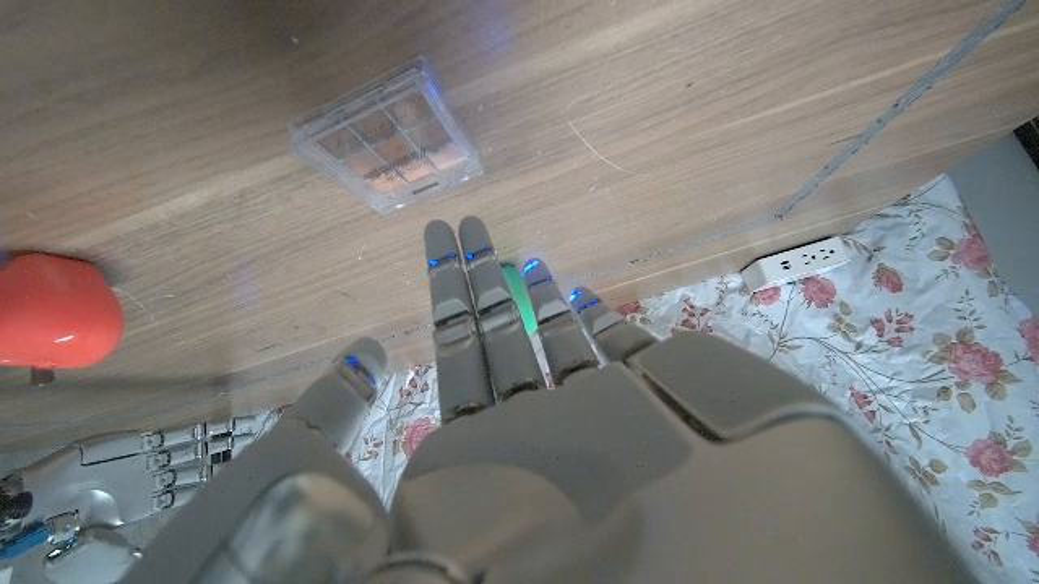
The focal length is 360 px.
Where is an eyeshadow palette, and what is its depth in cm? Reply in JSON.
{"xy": [387, 137], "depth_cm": 17.7}
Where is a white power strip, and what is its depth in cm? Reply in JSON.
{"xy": [799, 258], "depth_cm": 63.4}
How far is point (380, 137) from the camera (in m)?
0.18
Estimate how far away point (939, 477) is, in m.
0.57
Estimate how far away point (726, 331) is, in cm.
68.7
